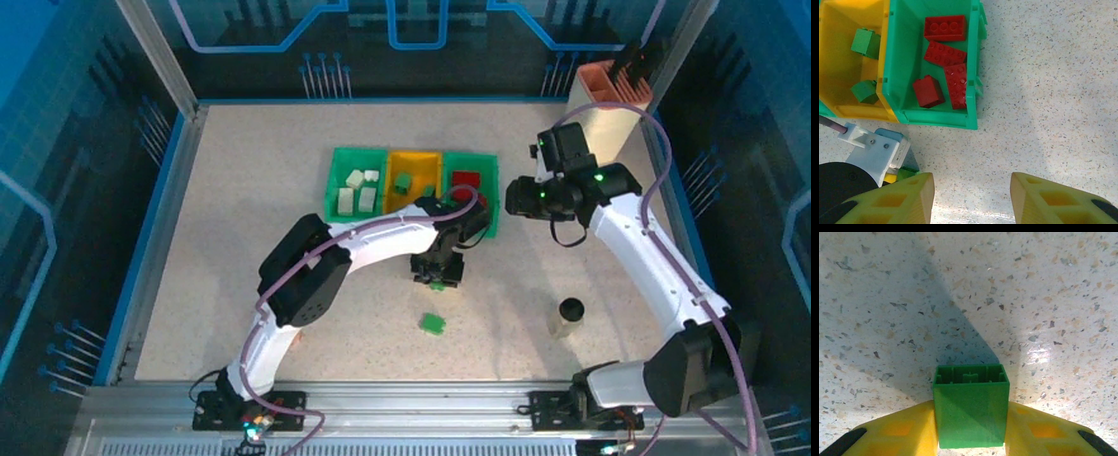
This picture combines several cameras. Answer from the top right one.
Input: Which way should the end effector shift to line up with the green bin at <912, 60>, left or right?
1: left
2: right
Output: 1
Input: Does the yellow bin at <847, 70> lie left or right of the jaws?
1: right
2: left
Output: 2
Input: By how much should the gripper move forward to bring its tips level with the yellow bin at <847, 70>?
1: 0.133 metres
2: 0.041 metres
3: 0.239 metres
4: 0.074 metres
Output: 3
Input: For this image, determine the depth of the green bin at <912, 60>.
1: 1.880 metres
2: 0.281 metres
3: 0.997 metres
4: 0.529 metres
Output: 2
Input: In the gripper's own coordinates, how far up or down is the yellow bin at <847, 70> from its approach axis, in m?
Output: Up 0.002 metres.
